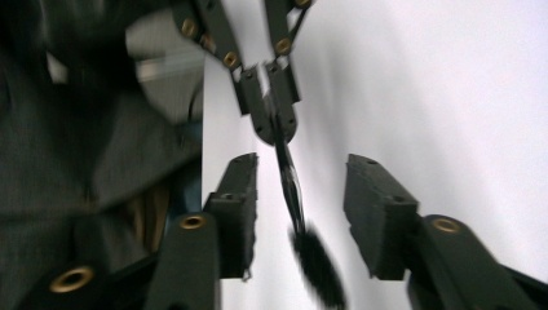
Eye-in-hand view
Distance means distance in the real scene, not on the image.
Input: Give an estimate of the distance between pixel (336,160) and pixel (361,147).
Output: Around 2.3 centimeters.
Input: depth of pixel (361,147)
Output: I'd say 22.8 centimeters.
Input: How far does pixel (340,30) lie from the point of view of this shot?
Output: It's roughly 29.2 centimeters from the lens.
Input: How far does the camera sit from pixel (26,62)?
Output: That's 27.8 centimeters.
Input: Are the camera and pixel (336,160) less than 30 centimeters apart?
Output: Yes.
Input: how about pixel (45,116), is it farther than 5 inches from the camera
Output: Yes.
